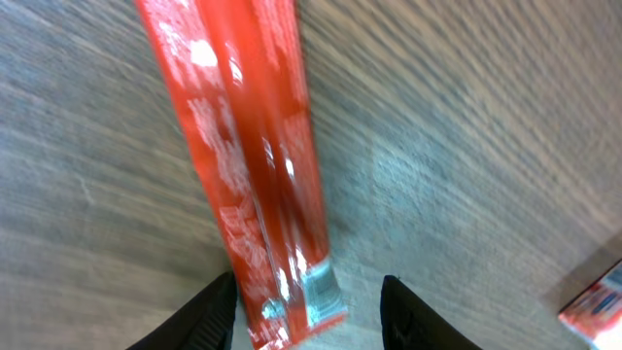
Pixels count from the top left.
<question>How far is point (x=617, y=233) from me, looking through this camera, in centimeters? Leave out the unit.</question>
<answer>14.9</answer>
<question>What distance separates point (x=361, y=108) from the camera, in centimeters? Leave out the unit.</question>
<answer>8.5</answer>
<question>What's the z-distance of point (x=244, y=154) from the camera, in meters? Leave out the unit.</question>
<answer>0.078</answer>
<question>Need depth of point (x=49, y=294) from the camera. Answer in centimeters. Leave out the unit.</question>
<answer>8.2</answer>
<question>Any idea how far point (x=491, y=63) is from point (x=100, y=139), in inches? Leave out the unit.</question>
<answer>4.1</answer>
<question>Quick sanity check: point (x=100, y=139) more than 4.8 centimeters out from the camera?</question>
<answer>yep</answer>
